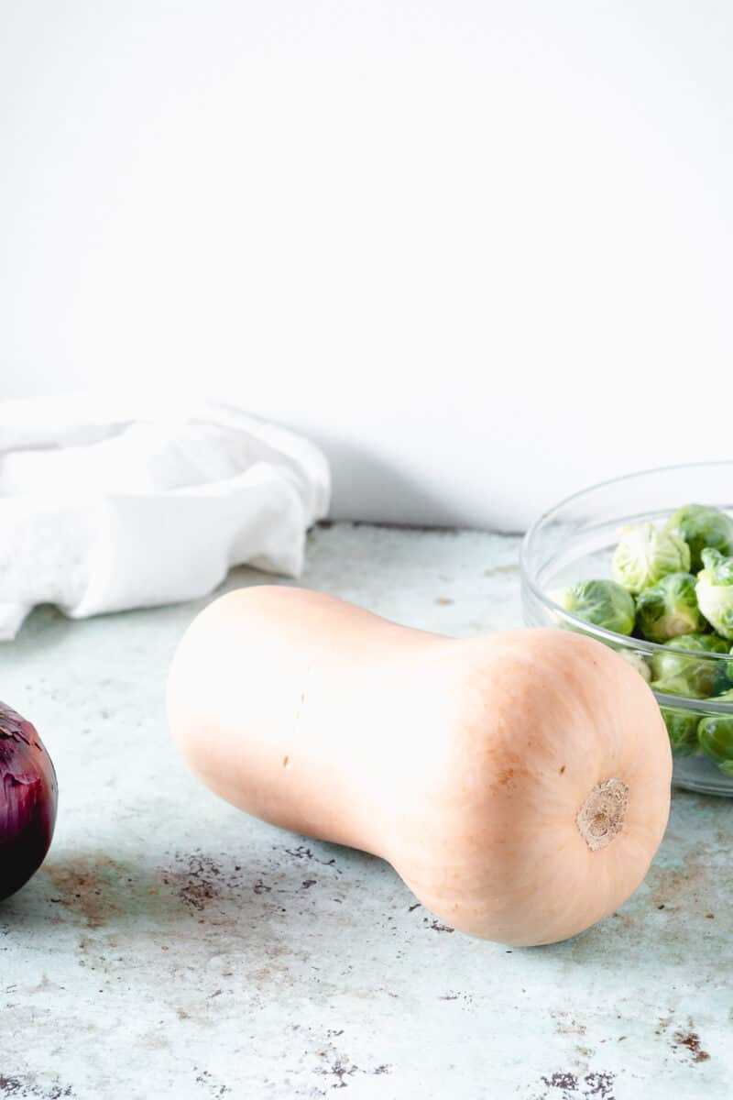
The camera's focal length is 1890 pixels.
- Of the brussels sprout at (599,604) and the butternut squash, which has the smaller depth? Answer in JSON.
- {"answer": "butternut squash"}
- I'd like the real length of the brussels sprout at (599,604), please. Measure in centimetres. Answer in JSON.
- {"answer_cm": 4}
